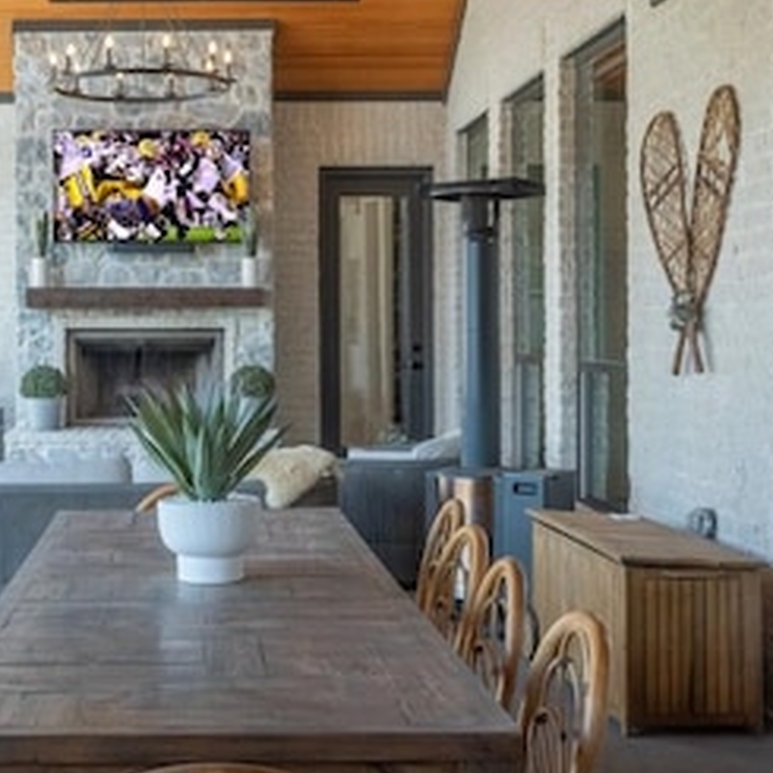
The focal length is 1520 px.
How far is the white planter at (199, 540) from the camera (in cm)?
307.8
